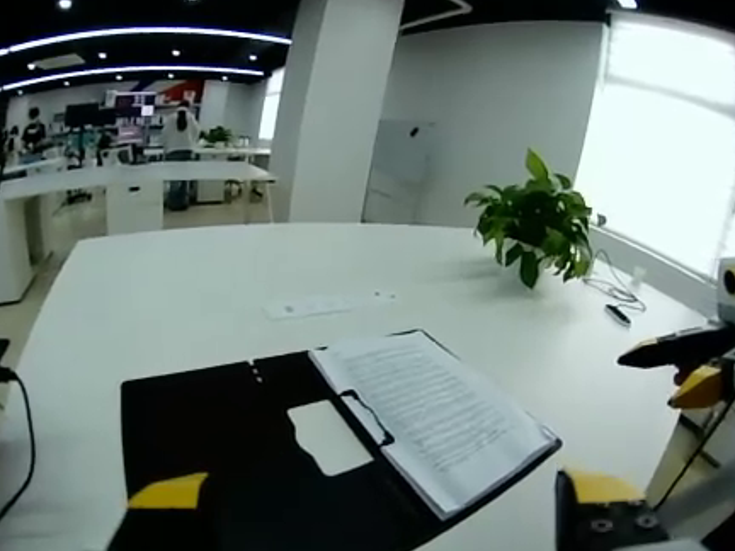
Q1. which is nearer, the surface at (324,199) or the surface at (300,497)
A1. the surface at (300,497)

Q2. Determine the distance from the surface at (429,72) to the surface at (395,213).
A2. approx. 158 cm

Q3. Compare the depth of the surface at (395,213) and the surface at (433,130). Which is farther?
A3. the surface at (395,213)

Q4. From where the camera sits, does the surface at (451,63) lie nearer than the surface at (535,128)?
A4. nope

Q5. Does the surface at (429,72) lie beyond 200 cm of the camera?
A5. yep

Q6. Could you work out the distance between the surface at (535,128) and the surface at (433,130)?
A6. approx. 103 cm

